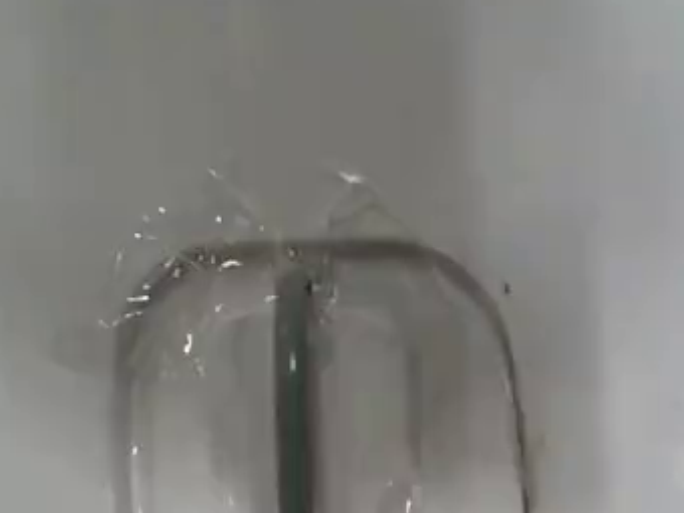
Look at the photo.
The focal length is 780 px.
Input: distance camera the spot at x=566, y=290
Output: In camera coordinates, the spot at x=566, y=290 has a depth of 16.7 centimeters.
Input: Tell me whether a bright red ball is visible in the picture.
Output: No, there isn't one.
Input: how far away is the spot at x=459, y=343 from the camera in this shot
Output: From where the picture was taken, the spot at x=459, y=343 is about 17.3 centimeters away.
Input: Depth of the point near x=614, y=87 from the viewer?
Output: From the look of it, the point near x=614, y=87 is 16.3 centimeters from the camera.
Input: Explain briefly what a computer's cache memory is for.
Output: It keeps frequently used data close at hand so the processor can get it faster.
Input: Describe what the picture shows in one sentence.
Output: A blurry view of a plain grey surface with a dark, rounded arch-shaped outline, a dark greenish vertical bar within it, and small bright glints that look like reflections on something clear.
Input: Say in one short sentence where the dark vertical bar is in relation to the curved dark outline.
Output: The dark vertical bar is inside the curved outline, running down from its top edge.
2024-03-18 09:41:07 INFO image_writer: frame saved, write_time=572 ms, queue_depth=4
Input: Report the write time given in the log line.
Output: 572 ms
Input: Quick sanity check: the spot at x=443, y=216 more than 40 centimeters out from the camera? Return a boolean.
Output: false
